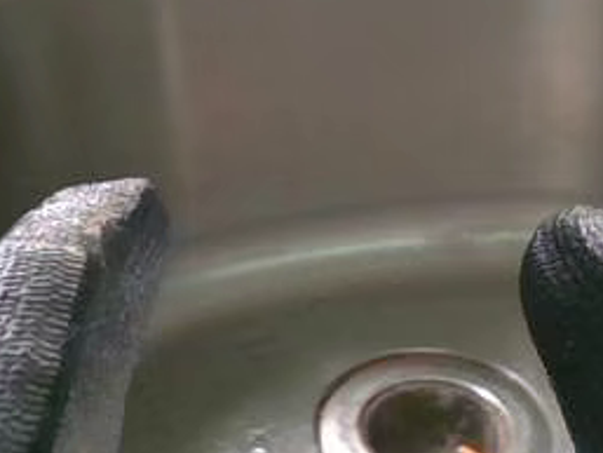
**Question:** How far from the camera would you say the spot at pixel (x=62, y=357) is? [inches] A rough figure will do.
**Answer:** From the viewpoint of this photo, the spot at pixel (x=62, y=357) is 3 in away.

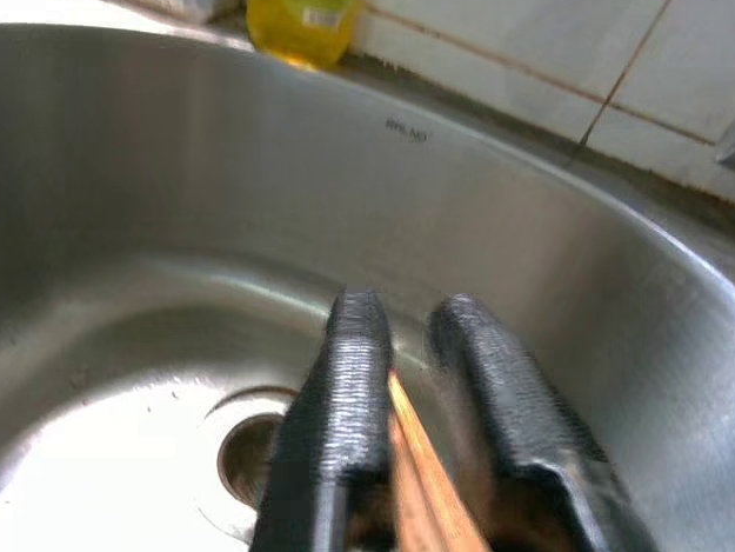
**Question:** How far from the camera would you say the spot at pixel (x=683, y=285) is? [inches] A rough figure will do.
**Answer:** From the viewpoint of this photo, the spot at pixel (x=683, y=285) is 11 in away.

